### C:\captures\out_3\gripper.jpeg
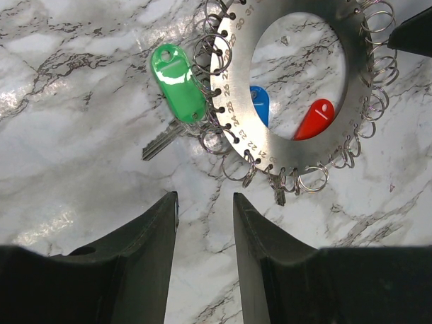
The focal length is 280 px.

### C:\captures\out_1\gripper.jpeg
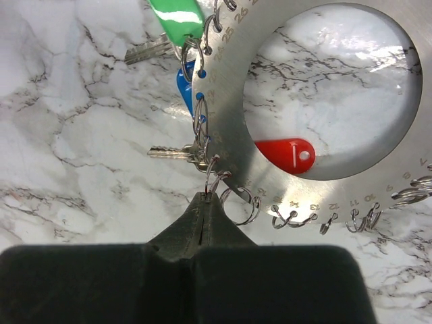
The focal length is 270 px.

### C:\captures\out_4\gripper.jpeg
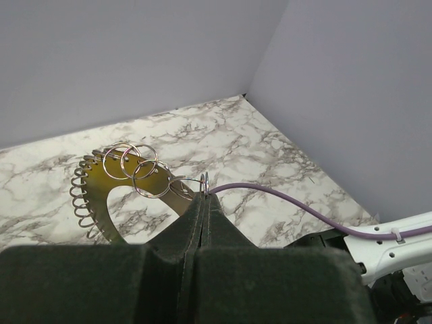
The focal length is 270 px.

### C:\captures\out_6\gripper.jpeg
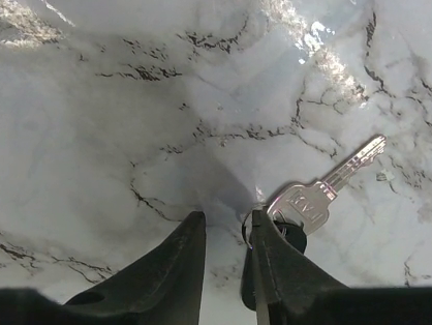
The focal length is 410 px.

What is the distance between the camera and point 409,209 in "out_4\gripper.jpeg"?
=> 31.5 inches
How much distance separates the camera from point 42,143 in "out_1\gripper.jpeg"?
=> 7.8 inches
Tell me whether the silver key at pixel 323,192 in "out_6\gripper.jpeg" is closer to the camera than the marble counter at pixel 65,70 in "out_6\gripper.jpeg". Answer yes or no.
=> no
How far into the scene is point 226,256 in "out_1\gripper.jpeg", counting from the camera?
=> 1.3 inches
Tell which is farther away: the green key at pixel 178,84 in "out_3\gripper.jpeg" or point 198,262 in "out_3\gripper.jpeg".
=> point 198,262 in "out_3\gripper.jpeg"
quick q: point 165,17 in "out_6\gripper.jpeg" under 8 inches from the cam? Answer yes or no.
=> yes
